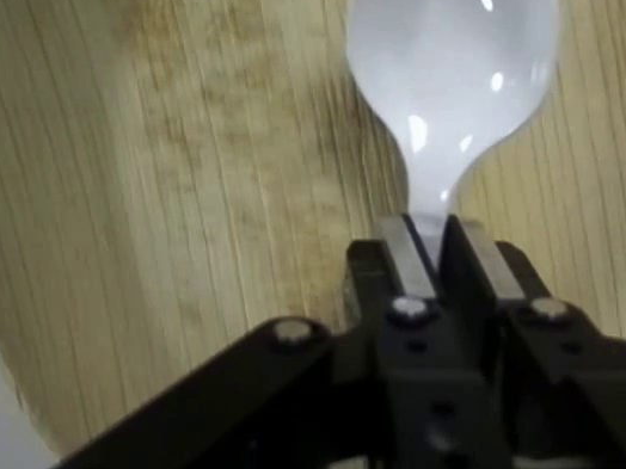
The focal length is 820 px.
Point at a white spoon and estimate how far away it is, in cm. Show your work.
Location: (456, 8)
Endpoints: (347, 41), (558, 41)
Size in pixels = 558 - 347 = 211 px
True size ≈ 4.2 cm
Distance from the camera = focal length × true size / size in pixels = 820 × 4.2 / 211 = 16.3 cm
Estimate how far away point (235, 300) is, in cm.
22.0
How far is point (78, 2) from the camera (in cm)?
19.1
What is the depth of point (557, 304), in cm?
12.7
